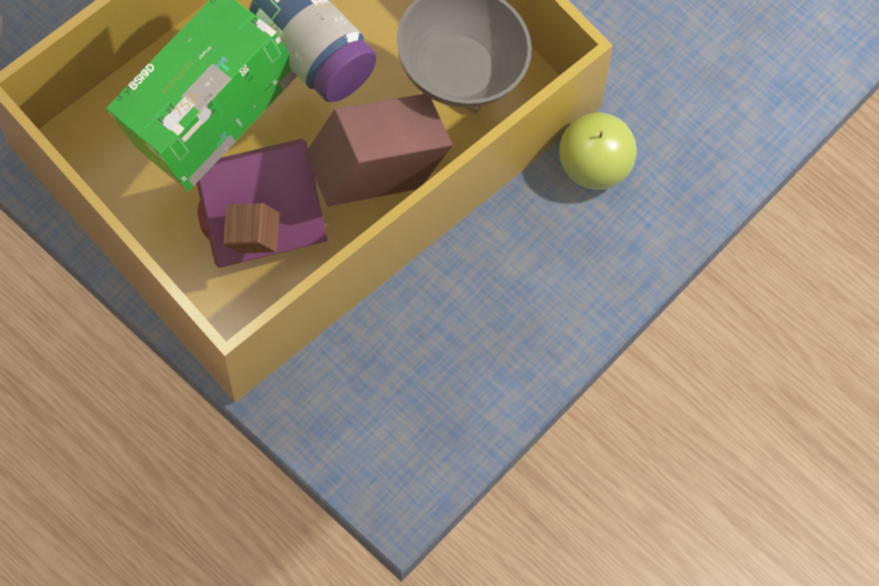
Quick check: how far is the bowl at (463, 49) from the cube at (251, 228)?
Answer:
0.2 metres
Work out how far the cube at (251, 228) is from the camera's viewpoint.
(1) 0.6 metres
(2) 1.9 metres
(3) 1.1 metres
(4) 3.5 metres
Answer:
2
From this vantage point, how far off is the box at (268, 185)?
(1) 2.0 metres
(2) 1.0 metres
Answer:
1
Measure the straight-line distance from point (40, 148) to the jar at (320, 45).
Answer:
0.2 metres
